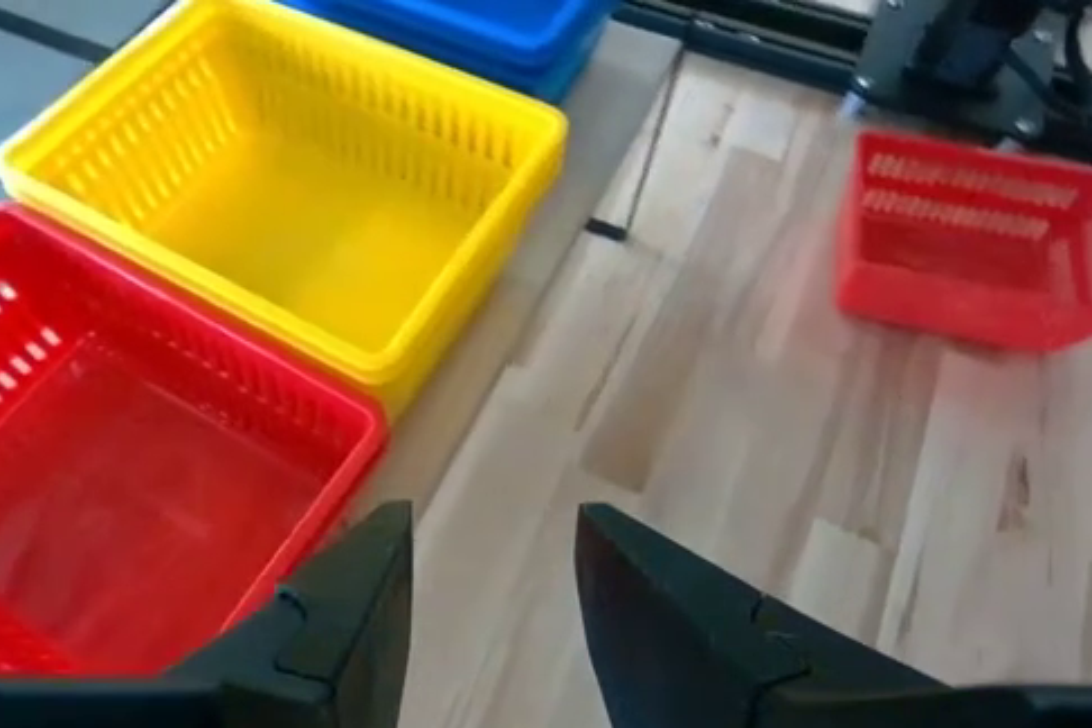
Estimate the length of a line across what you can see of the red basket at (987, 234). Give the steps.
Real span ~ 11.5 cm
Opposite edges: (981, 340), (1013, 156)
Span in pixels = sqrt((1013 - 981)**2 + (340 - 156)**2) = 187 px
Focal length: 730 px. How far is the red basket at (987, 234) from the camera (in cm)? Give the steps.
Distance = focal length * real span / span in pixels = 730 * 11.5 / 187 = 44.9 cm
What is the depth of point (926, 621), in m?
0.37
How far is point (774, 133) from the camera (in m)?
0.54
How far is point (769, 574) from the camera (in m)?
0.38
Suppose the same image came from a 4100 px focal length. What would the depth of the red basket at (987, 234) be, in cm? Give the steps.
Distance = focal length * real span / span in pixels = 4100 * 11.5 / 187 = 252.1 cm
